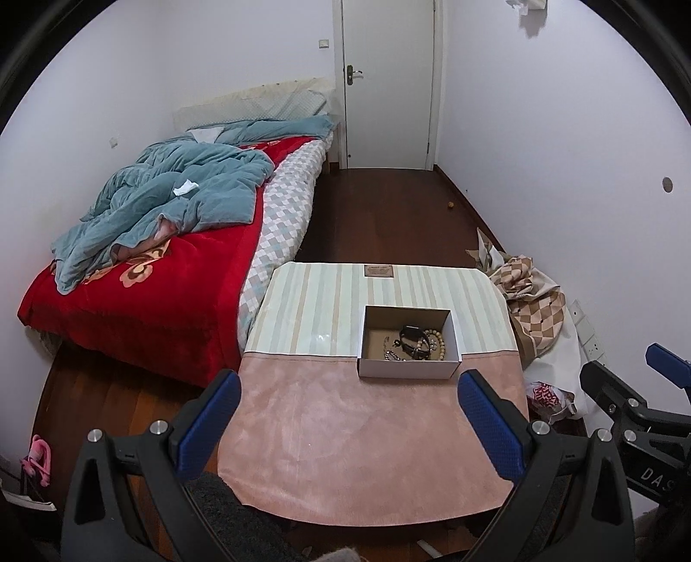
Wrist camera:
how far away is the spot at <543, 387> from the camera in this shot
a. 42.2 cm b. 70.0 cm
b
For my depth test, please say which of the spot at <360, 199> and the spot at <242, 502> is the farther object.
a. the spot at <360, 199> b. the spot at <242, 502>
a
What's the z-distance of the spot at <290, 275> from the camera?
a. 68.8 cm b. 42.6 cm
a
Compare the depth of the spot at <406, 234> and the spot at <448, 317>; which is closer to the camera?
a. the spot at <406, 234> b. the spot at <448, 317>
b
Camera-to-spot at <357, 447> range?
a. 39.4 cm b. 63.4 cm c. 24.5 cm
a
